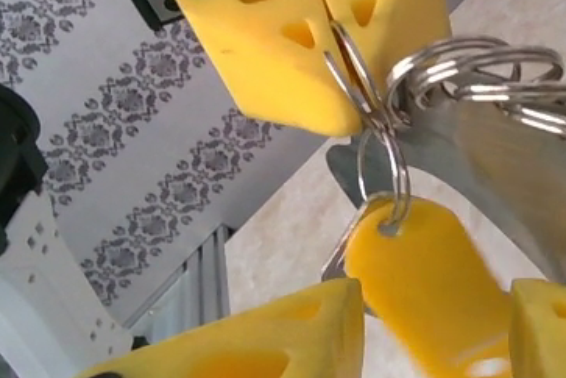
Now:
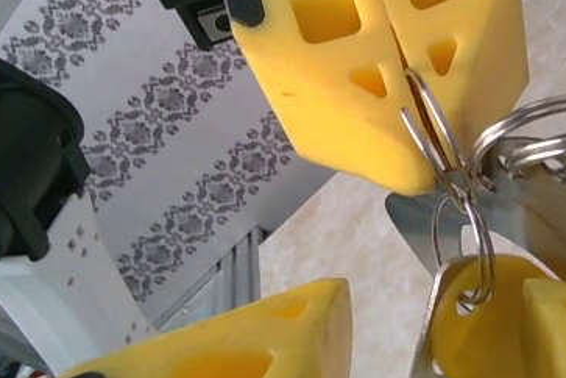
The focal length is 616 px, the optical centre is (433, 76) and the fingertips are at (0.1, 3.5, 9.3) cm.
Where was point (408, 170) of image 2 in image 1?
[336, 113]
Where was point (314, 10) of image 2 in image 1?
out of view
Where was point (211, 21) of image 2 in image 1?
[160, 1]
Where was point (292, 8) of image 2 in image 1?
out of view
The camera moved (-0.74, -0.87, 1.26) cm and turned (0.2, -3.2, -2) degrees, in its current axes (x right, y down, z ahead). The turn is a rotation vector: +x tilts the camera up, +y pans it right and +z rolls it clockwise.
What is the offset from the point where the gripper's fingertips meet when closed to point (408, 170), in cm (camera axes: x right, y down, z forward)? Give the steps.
In image 1: (336, 113)
Lens distortion: small
With the camera's turn undone = (336, 113) rotated by (-0.2, 3.2, 2) degrees = (370, 112)
Disparity in y = 112 - 170 = -58 px
Pixels from centre = 112 - 76 = 36 px
Depth = (focal length * move down - pixels from centre * move ahead) / disparity = (616 * (-0.87) - 36 * 1.26) / (-58) = (-535.92 - 45.36) / (-58) = -581.28 / (-58) = 10.0 cm
Right of the camera = (x - centre x) * depth / focal length = (408 - 433) * 10.0 / 616 = -0.4 cm
Down from the camera = (y - centre y) * depth / focal length = (170 - 76) * 10.0 / 616 = 1.5 cm
From the fingertips = (right, down, depth) - fingertips = (-0.4, 1.5, 10.0) - (0.1, 3.5, 9.3) = (-0.5, -2.0, 0.7) cm
Between the fingers? maybe
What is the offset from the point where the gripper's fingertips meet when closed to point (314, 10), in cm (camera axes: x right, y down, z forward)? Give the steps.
In image 1: out of view, so can't triangulate
Depth by eye ~ 10.6 cm
Right of the camera = (x - centre x) * depth / focal length = (314 - 433) * 10.6 / 616 = -2.0 cm
Down from the camera = (y - centre y) * depth / focal length = (10 - 76) * 10.6 / 616 = -1.1 cm
From the fingertips = (right, down, depth) - fingertips = (-2.0, -1.1, 10.6) - (0.1, 3.5, 9.3) = (-2.1, -4.6, 1.3) cm
Between the fingers? no
